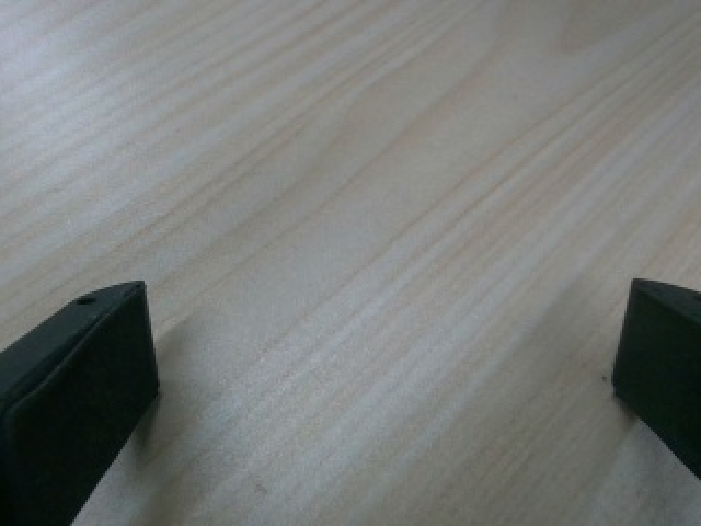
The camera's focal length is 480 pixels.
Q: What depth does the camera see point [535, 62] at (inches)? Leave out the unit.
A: 7
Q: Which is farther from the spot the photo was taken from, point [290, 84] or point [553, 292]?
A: point [290, 84]
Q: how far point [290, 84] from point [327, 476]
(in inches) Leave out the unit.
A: 5
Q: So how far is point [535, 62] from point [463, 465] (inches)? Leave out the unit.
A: 5
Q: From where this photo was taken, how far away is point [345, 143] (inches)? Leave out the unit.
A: 6
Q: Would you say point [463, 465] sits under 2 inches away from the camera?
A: Nope.
